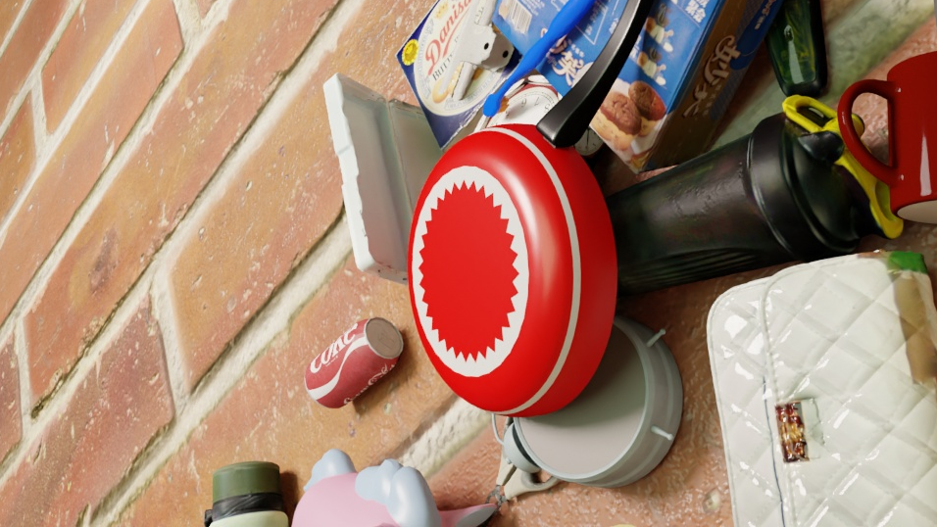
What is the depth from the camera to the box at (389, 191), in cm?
78.8
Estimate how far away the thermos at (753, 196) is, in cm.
59.3
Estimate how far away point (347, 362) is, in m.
0.818
